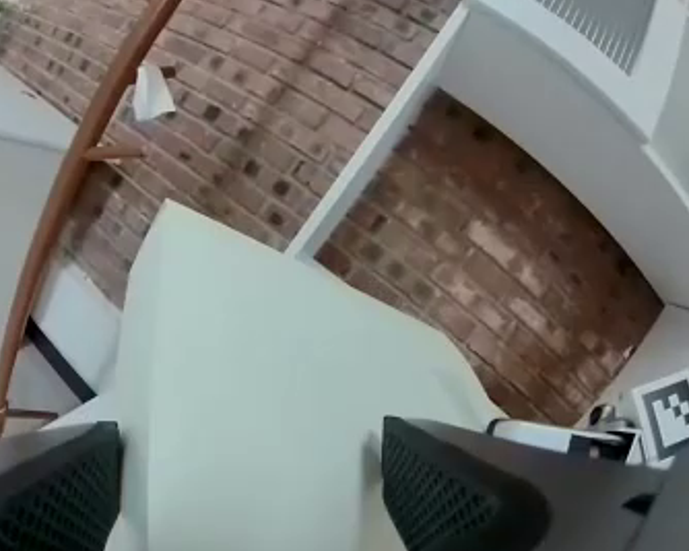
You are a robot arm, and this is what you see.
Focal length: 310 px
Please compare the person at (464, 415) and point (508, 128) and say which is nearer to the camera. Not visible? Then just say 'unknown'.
unknown
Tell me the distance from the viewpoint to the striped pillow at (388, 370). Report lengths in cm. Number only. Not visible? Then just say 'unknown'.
unknown
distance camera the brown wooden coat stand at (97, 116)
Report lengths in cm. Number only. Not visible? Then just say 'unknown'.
27.4
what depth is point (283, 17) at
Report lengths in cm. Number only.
62.3
